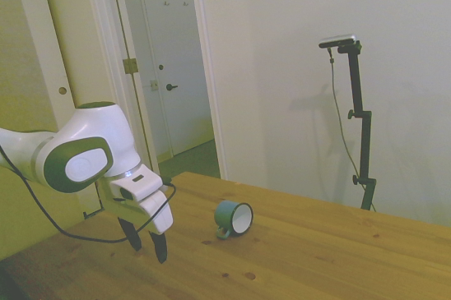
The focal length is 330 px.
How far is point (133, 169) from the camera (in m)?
0.617
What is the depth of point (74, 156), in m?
0.514
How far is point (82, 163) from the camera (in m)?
0.526
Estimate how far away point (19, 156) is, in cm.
56.2
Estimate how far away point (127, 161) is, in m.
0.608
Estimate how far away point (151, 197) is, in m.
0.601
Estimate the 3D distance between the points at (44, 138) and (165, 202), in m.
0.236
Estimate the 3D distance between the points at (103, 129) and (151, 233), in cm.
23.2
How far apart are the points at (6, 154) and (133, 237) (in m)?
0.310
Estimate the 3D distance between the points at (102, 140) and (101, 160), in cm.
3.3
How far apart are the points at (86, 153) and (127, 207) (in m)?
0.173
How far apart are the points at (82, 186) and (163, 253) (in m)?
0.241
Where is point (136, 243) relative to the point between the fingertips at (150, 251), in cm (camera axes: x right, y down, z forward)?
-3.6, -1.2, 1.7
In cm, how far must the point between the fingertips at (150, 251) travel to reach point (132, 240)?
4.9
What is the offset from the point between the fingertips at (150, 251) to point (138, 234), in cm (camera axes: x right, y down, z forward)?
-3.1, -3.2, 2.0
